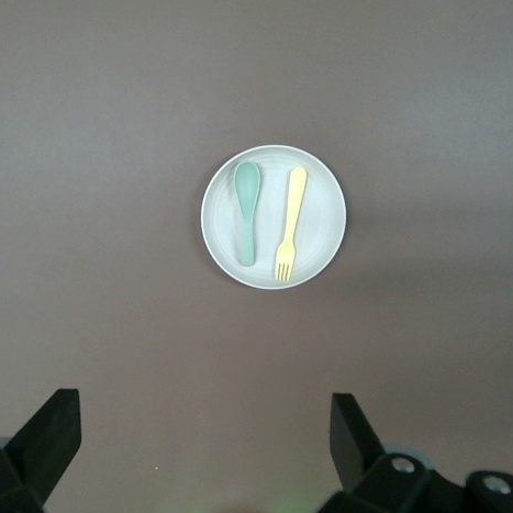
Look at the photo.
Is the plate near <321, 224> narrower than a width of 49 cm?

yep

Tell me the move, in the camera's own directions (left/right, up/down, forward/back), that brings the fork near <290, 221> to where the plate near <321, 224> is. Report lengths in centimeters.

right: 4.5, down: 0.4, forward: 0.5

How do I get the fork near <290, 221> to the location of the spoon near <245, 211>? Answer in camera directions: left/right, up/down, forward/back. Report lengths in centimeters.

left: 6.4, up: 1.3, back: 0.7

